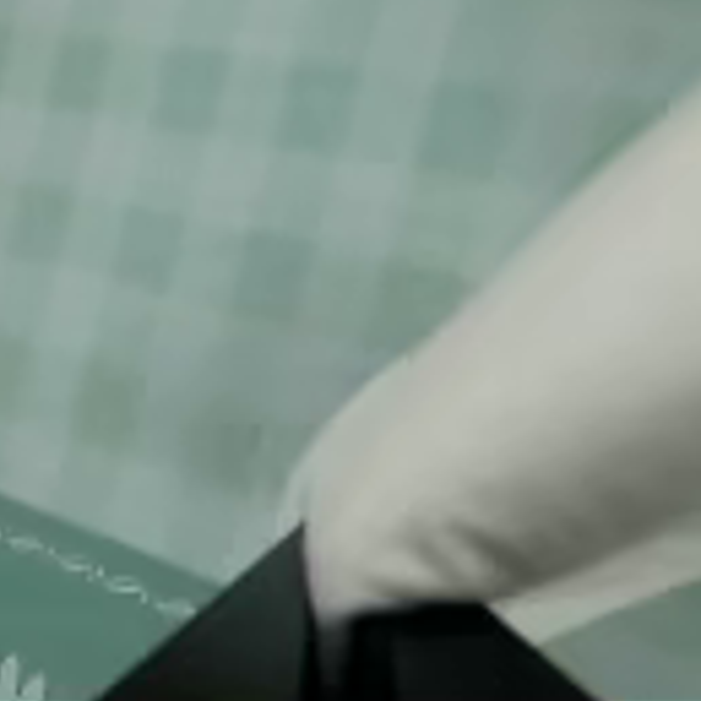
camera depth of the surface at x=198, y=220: 23.7 inches
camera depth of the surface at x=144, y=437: 24.6 inches
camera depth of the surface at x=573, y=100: 19.8 inches
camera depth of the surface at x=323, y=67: 22.4 inches
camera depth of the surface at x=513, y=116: 20.4 inches
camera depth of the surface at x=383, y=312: 21.5 inches
